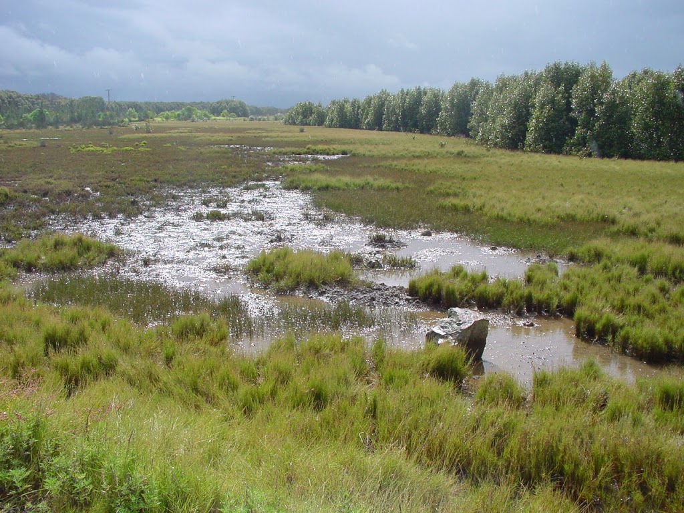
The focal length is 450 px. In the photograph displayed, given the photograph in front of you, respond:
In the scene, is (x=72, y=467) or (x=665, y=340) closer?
(x=72, y=467)

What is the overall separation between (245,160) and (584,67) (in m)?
43.3

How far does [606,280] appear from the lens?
1112 centimetres

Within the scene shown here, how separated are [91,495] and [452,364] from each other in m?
5.07

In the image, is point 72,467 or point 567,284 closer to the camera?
point 72,467

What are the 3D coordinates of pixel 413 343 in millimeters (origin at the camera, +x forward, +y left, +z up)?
(8320, -1335, -1608)

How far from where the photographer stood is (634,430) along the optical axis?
4.79m

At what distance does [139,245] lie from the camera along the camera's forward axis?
1480 centimetres

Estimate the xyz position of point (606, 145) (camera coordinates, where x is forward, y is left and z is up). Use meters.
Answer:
(46.91, -27.76, 11.59)

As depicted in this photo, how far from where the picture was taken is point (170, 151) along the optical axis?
153ft

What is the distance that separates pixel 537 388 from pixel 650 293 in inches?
229

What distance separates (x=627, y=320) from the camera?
8617 millimetres

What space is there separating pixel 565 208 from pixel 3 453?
2081 centimetres

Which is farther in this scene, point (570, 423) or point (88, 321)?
point (88, 321)

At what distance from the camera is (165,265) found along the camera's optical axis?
12.8 meters

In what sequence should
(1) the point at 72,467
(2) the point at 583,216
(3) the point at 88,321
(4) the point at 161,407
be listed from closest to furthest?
(1) the point at 72,467 < (4) the point at 161,407 < (3) the point at 88,321 < (2) the point at 583,216

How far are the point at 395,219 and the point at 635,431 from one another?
14459 mm

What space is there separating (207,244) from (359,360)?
9.73 m

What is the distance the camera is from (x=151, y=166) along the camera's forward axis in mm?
34531

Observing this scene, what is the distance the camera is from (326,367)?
6254 millimetres

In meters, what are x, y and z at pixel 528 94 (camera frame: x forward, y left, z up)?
(56.56, -23.51, 20.47)

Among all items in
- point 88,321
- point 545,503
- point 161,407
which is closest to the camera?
point 545,503

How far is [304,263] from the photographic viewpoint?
12062mm
